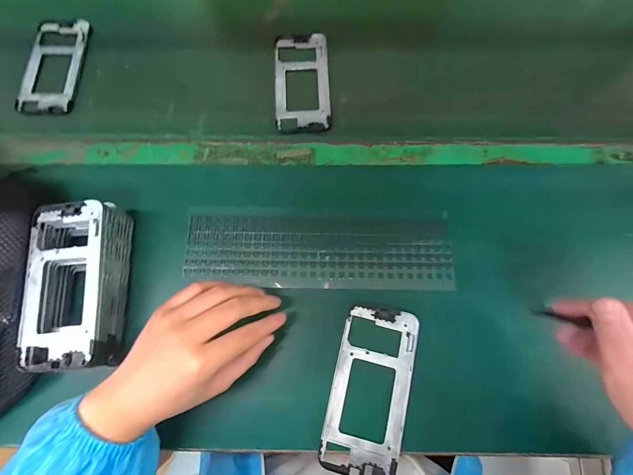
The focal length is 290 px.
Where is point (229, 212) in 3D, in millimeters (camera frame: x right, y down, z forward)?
(-105, -30, 348)

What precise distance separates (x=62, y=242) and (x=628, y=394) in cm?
52.5

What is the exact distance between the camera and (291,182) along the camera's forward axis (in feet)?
1.188

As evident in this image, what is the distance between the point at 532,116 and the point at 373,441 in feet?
1.485

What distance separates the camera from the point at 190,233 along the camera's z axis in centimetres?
34.0

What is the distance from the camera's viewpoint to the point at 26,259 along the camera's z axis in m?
0.287

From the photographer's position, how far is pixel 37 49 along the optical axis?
1.373ft

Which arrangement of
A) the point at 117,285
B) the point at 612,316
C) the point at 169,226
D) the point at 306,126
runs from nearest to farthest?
the point at 612,316, the point at 117,285, the point at 169,226, the point at 306,126

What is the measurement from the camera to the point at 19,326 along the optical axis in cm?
27.4

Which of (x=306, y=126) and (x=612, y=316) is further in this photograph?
(x=306, y=126)

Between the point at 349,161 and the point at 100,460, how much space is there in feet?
1.182

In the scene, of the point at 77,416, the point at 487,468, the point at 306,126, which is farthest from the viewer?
the point at 487,468

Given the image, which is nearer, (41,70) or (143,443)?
(143,443)

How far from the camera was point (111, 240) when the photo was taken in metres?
0.300

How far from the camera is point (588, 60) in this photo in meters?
0.438

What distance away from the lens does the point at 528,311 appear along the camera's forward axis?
0.317 meters

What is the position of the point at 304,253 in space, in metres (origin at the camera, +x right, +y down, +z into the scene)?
(-0.014, 0.018, 0.335)

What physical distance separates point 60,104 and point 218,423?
0.458 metres

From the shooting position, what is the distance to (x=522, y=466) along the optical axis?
895mm

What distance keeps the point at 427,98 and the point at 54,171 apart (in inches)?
19.57

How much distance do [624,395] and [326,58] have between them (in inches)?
18.49

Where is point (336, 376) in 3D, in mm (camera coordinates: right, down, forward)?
(21, 142, 296)

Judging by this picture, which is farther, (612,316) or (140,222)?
(140,222)
